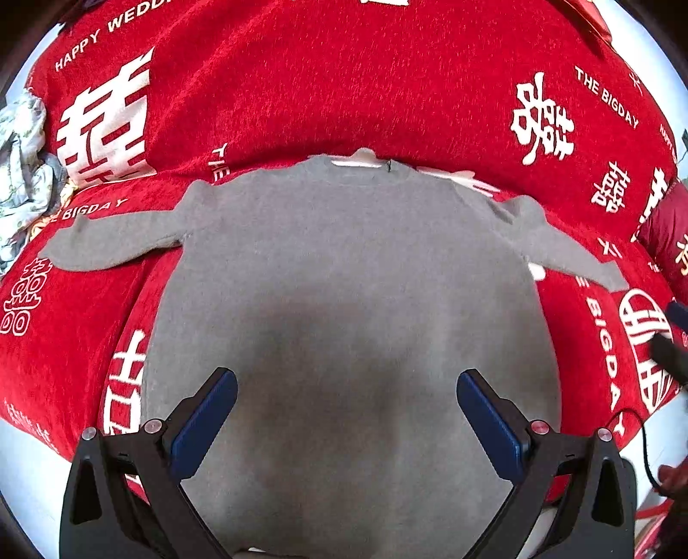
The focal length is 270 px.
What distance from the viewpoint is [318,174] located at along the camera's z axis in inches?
14.11

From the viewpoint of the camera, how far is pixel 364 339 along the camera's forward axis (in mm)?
202

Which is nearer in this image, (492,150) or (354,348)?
(354,348)

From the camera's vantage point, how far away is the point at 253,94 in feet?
0.97

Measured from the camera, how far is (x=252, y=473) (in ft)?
0.44

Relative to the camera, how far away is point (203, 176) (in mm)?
391

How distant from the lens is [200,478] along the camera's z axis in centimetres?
12.5

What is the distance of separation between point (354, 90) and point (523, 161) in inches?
12.04

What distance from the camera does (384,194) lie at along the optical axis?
331mm

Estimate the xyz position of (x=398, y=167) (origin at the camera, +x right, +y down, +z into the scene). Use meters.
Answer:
(0.089, -0.191, 0.375)

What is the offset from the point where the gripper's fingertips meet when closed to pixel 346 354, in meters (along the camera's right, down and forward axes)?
(0.004, 0.013, 0.063)

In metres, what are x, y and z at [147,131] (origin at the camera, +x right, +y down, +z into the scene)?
(-0.343, -0.281, 0.309)

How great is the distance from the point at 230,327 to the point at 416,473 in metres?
0.18

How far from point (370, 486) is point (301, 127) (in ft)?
1.37

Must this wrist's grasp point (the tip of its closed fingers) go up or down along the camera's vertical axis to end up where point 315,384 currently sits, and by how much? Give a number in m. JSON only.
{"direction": "down", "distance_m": 0.031}

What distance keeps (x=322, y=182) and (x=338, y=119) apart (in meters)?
0.10

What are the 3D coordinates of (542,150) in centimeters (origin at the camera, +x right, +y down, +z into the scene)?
(35.5, -24.7, 31.6)

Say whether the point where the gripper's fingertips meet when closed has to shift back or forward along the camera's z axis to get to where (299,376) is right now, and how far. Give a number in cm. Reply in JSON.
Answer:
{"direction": "forward", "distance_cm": 4.9}

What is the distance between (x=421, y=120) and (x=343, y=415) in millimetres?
376

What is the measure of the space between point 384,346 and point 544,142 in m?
0.46

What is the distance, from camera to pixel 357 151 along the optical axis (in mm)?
370

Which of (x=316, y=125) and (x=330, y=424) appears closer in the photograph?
(x=330, y=424)

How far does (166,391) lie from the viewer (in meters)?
0.16

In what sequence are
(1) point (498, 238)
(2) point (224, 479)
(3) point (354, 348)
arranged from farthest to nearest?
(1) point (498, 238)
(3) point (354, 348)
(2) point (224, 479)

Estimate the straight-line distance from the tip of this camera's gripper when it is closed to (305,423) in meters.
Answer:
0.07

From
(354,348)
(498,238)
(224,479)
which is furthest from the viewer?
(498,238)
